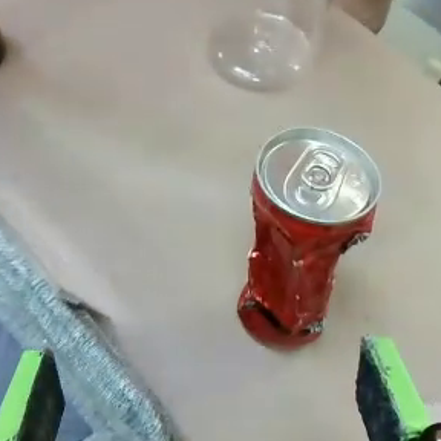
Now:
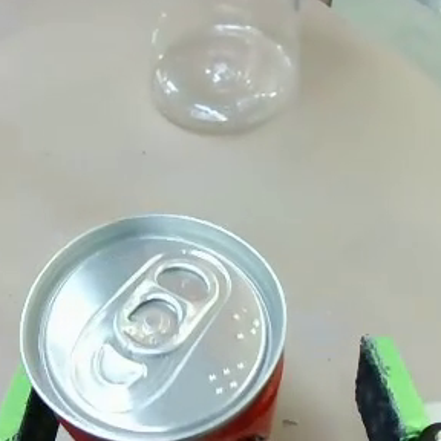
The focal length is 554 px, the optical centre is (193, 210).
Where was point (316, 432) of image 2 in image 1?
[349, 284]
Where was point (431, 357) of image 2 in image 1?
[416, 238]
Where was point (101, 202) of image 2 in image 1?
[186, 137]
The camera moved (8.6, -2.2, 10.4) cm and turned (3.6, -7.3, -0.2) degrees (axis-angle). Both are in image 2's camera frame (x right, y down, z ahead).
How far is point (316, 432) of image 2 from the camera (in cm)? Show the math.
In image 1: (349, 284)
Lens distortion: too large to triangulate
Estimated depth ≈ 20.1 cm
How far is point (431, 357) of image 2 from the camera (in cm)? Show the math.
In image 1: (416, 238)
Lens distortion: too large to triangulate
Estimated depth ≈ 21.0 cm
